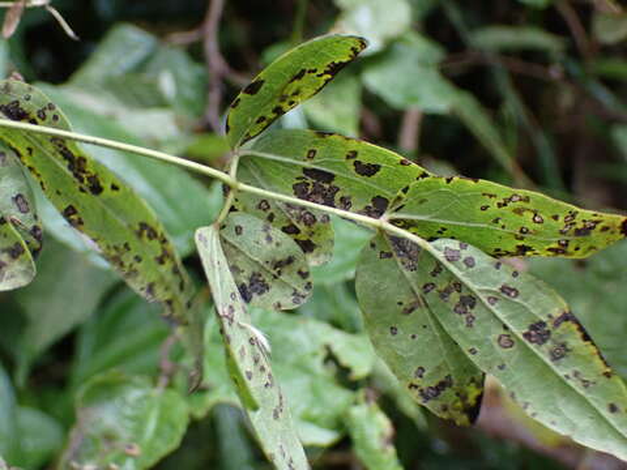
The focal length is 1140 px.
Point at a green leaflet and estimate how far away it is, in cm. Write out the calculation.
Pixel: (414, 333)
Edge pixels: (366, 247), (465, 424)
Apparent span = sqrt((465 - 366)^2 + (424 - 247)^2) = 203 px
True span: about 4.6 cm
Depth = focal length * true span / apparent span = 1140 * 4.6 / 203 = 25.8 cm
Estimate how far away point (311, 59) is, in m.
0.25
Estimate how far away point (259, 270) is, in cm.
26.1
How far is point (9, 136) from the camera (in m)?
0.27
